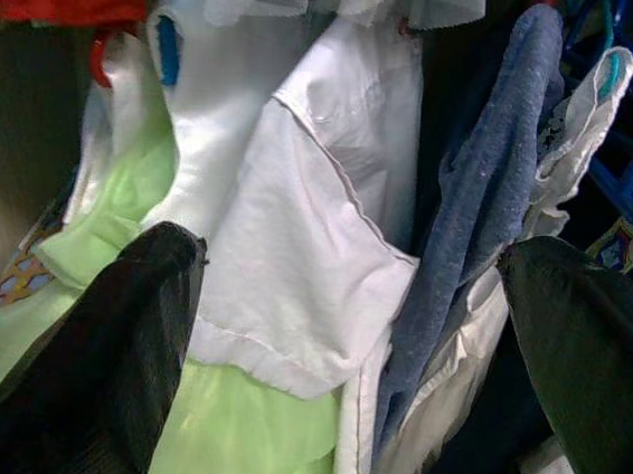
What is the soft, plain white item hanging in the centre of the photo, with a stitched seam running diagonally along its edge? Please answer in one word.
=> Garment
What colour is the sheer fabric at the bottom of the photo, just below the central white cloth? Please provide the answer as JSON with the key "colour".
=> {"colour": "light green"}
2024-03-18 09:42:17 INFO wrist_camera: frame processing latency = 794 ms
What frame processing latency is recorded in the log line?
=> The recorded frame processing latency is 794 ms.
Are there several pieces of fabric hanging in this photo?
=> Yes, there are several.
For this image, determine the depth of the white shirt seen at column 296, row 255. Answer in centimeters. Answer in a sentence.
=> Relative to the camera, the white shirt seen at column 296, row 255 sits at a depth of 24.3 cm.
